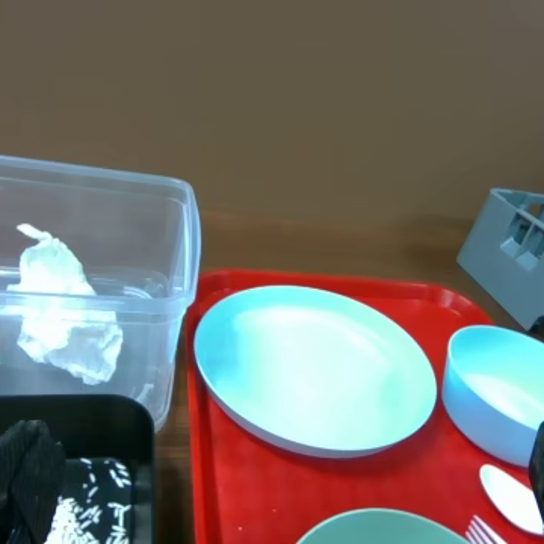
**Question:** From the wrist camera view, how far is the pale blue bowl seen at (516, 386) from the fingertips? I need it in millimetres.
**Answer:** Measured from the fingertips, the pale blue bowl seen at (516, 386) is 369 mm away.

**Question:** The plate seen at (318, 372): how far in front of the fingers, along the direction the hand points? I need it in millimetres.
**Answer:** Measured along the approach axis, the fingertips are short of the plate seen at (318, 372) by 240 mm.

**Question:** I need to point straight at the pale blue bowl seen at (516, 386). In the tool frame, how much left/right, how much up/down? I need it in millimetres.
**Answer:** The sideways and vertical offset from the gripper's axis to the pale blue bowl seen at (516, 386) is 183 mm right and 192 mm down.

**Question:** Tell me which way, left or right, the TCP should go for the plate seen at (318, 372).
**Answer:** Relative to the end effector, the plate seen at (318, 372) falls on the right.

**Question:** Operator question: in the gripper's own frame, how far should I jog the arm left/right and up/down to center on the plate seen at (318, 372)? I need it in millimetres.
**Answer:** Aligning the claw with the plate seen at (318, 372) in the end effector's frame takes 16 mm right and 166 mm down.

